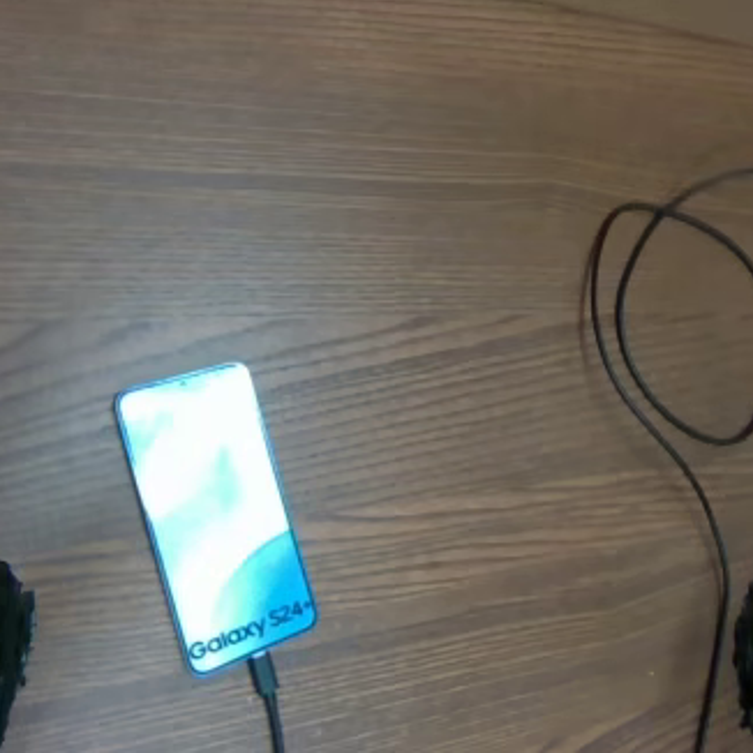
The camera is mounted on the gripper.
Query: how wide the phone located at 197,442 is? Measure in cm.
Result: 7.3 cm
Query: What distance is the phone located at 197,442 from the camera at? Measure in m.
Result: 0.418 m
